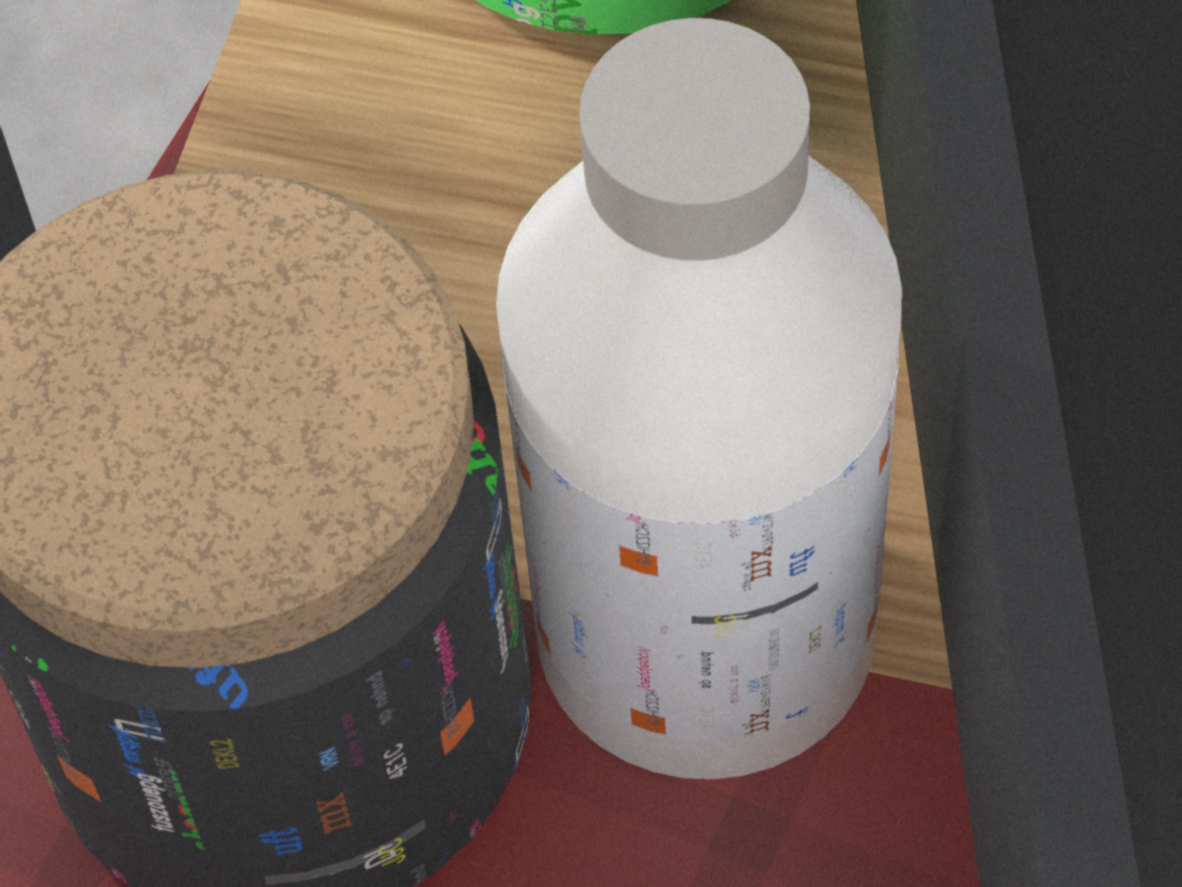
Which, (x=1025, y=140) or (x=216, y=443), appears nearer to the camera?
(x=216, y=443)

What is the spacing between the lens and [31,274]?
1.498ft

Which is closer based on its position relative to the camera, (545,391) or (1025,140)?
(545,391)

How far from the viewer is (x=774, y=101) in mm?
417

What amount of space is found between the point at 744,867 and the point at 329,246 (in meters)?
0.131

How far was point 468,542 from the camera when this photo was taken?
1.487 feet

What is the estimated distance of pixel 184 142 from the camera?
598 millimetres

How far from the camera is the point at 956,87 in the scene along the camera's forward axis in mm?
504

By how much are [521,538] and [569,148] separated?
83mm

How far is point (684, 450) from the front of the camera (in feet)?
1.439

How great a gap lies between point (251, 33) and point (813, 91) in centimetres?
10.8

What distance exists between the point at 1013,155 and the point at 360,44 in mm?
159

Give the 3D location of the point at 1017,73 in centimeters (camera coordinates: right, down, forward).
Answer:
(7.9, -6.9, 59.4)

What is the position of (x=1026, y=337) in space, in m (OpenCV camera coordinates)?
(0.066, -0.016, 0.480)

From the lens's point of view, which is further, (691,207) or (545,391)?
(545,391)

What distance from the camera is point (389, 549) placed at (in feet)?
1.424

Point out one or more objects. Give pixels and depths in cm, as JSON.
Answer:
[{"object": "bottle", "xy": [701, 410], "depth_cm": 43.5}]

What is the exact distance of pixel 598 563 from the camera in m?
0.473
